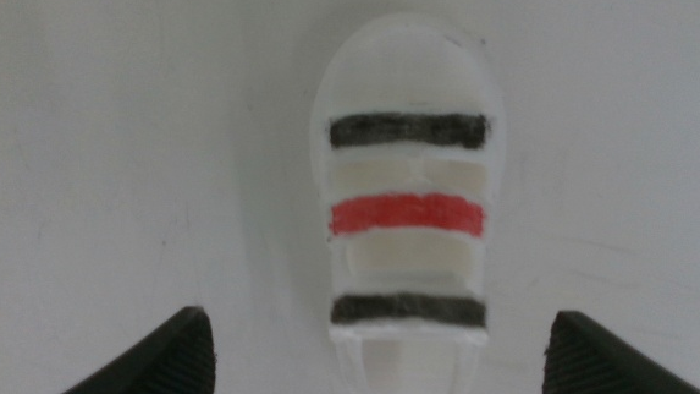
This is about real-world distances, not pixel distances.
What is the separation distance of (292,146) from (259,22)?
39 millimetres

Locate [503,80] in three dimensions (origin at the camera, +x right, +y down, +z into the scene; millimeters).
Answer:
(46, -35, 165)

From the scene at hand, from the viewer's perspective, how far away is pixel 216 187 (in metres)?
0.18

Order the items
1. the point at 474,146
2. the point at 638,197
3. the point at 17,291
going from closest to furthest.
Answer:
the point at 474,146
the point at 638,197
the point at 17,291

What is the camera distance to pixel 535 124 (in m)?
0.17

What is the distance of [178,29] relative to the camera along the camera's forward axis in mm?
171

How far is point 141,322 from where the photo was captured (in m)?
0.20

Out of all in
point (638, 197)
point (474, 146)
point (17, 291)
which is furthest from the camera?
point (17, 291)

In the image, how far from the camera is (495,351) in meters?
0.19

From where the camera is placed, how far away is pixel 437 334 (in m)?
0.15

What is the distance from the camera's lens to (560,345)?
0.11 meters

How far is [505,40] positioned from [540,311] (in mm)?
86

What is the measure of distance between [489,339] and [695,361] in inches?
2.60

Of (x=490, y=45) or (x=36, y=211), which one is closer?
(x=490, y=45)

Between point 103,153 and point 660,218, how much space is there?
176 millimetres

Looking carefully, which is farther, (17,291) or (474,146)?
(17,291)

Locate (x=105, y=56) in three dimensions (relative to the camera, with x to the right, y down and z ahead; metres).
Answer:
(-0.076, -0.043, 0.173)

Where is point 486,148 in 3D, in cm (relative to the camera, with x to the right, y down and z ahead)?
(3.7, -1.3, 14.9)

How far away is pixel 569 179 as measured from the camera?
169 millimetres

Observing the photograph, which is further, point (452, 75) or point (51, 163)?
point (51, 163)

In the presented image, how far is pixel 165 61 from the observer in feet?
0.57

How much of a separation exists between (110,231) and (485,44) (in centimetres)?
13.5

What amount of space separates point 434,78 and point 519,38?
0.03 metres
